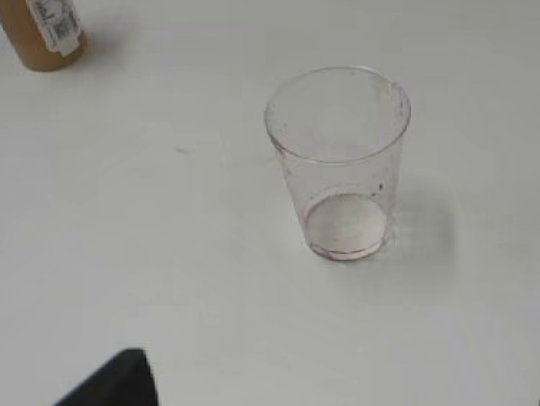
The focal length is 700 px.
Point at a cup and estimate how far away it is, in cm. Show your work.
Pixel: (335, 121)
Edge pixels: (322, 69), (383, 244)
Apparent size = sqrt((383 - 322)^2 + (244 - 69)^2) = 185 px
Real size: about 10.2 cm
Distance from the camera = focal length * real size / apparent size = 700 * 10.2 / 185 = 38.6 cm
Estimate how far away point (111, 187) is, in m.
0.444
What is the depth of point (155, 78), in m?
0.503
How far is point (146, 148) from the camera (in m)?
0.463
